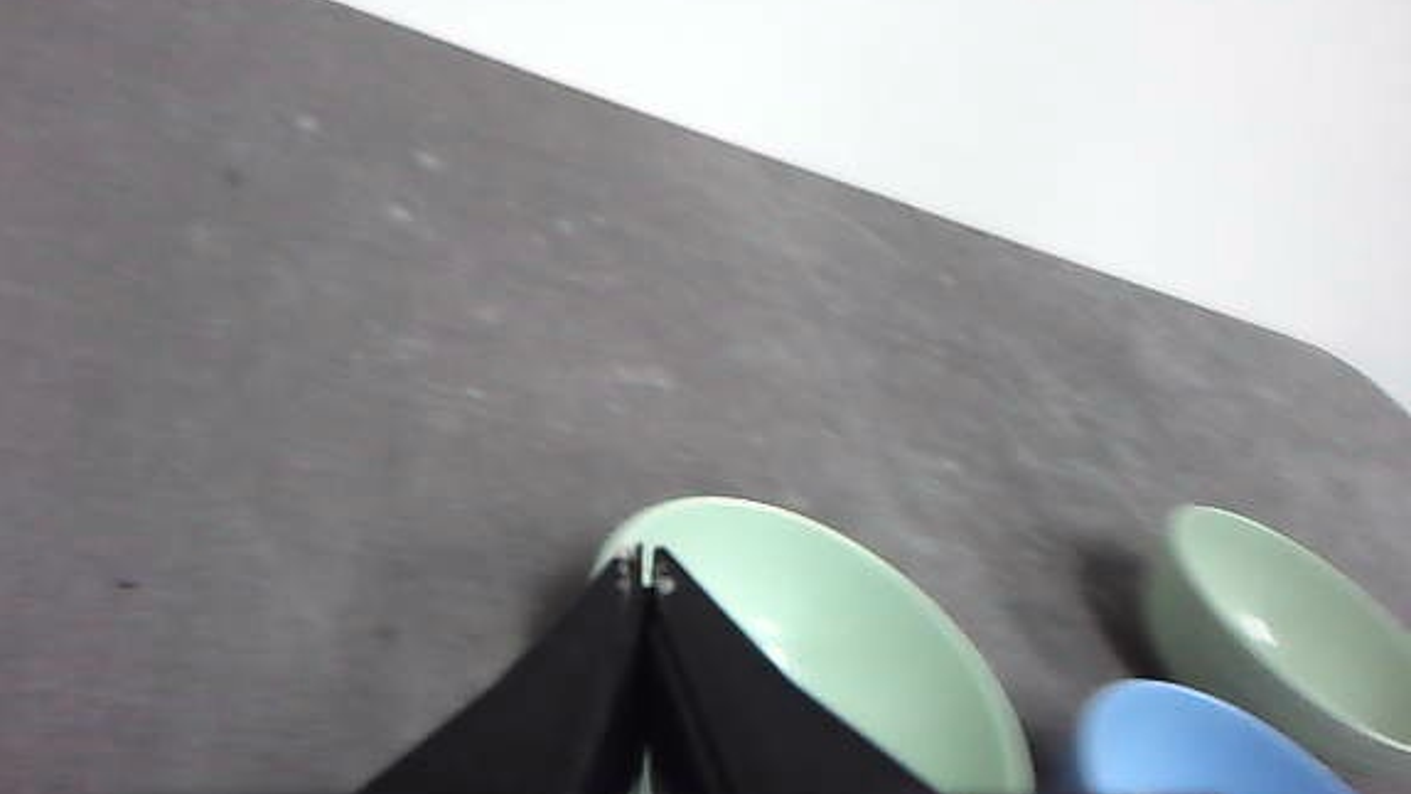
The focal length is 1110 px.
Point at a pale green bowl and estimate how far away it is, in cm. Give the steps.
Location: (846, 655)
Endpoints: (648, 508), (1026, 748)
Size in pixels = √((1026 − 648)² + (748 − 508)²) = 448 px
Physical size ≈ 13.7 cm
Distance from the camera = focal length × physical size ÷ size in pixels = 1110 × 13.7 ÷ 448 = 33.9 cm
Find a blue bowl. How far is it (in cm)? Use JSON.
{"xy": [1230, 778], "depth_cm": 40.1}
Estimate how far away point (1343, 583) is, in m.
0.548
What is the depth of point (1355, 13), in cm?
89.7
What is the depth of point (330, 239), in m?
0.499
